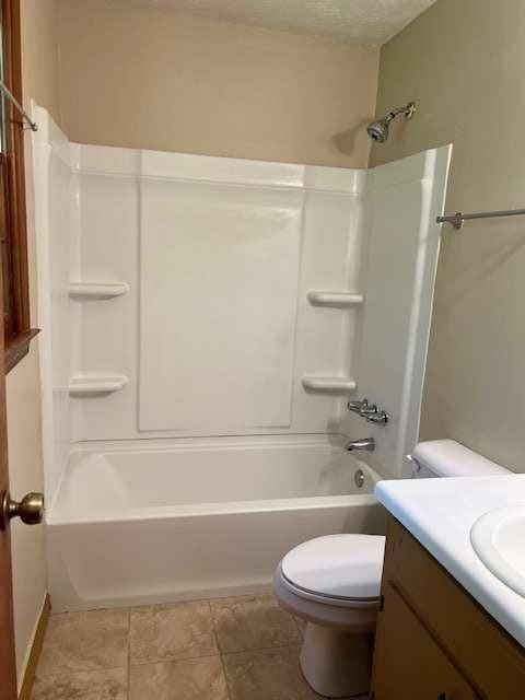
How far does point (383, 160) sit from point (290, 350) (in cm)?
103

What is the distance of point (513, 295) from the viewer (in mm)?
1692

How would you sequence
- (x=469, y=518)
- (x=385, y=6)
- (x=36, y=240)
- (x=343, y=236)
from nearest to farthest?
(x=469, y=518)
(x=36, y=240)
(x=385, y=6)
(x=343, y=236)

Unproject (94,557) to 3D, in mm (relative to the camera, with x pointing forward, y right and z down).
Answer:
(1946, -615, 759)

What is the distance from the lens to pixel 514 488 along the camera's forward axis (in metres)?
1.19

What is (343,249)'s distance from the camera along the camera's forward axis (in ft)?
8.89

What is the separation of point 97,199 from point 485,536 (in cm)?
210

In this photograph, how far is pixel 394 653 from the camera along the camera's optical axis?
3.77 feet

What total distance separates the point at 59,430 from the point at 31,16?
147cm

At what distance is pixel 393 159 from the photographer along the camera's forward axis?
243 centimetres

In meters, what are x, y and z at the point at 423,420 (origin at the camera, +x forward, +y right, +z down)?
(2.17, 0.66, 0.29)

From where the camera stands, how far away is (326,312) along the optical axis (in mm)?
2744

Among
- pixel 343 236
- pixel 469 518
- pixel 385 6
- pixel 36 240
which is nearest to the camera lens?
pixel 469 518

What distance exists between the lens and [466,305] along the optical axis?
1917 millimetres

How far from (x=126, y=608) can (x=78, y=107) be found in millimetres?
2074

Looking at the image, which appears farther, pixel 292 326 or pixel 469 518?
pixel 292 326

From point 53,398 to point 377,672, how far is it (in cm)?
142

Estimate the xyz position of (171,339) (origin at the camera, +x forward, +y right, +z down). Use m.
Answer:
(2.58, -0.44, -0.05)

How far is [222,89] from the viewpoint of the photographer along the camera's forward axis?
2.44 m

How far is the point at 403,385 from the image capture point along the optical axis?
89.7 inches

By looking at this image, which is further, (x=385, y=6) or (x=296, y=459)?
(x=296, y=459)

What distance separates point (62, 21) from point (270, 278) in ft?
4.65

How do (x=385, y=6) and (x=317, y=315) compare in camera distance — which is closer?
(x=385, y=6)
